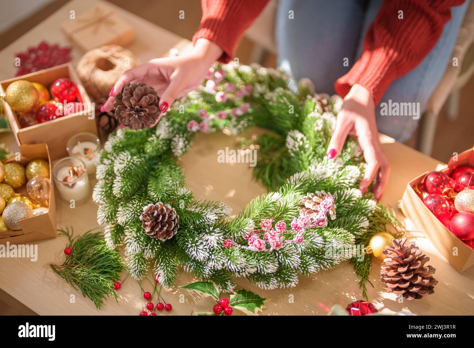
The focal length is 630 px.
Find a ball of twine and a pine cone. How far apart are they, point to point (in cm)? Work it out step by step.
Ball of twine: pixel (104, 68), depth: about 105.2 cm
Pine cone: pixel (407, 271), depth: about 84.5 cm
Gap in the image plane: about 54.9 cm
Depth gap = 105.2 - 84.5 = 20.7 cm
Distance = sqrt(gap in the image plane^2 + depth gap^2) = sqrt(54.9^2 + 20.7^2) = 58.7 cm
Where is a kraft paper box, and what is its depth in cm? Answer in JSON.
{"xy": [98, 28], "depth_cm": 113.7}
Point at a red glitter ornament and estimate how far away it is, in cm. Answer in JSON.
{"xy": [42, 57], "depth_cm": 109.0}
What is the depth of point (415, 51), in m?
1.023
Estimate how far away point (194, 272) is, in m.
0.863
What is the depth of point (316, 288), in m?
0.881
